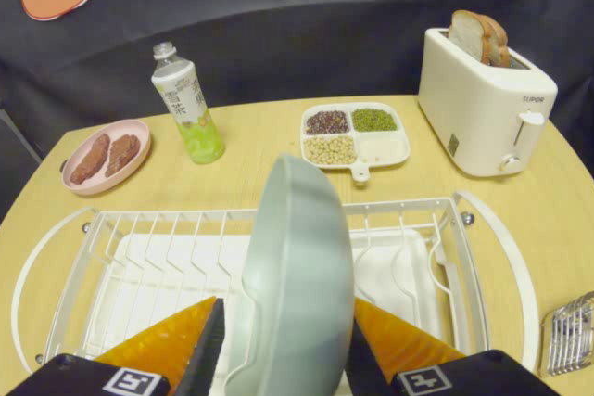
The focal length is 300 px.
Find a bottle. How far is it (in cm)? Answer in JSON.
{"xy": [186, 103], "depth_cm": 39.3}
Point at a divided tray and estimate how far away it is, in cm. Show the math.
Position in the image: (356, 135)
Edge pixels: (299, 142), (409, 142)
Span in pixels = 409 - 299 = 110 px
Actual span ~ 17.9 cm
Depth = focal length * actual span / span in pixels = 300 * 17.9 / 110 = 48.8 cm
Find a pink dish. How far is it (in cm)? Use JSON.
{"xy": [107, 157], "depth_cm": 52.6}
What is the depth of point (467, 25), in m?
0.306
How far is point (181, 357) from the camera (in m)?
0.087
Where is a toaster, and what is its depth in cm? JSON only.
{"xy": [484, 108], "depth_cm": 28.6}
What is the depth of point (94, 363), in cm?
6.4
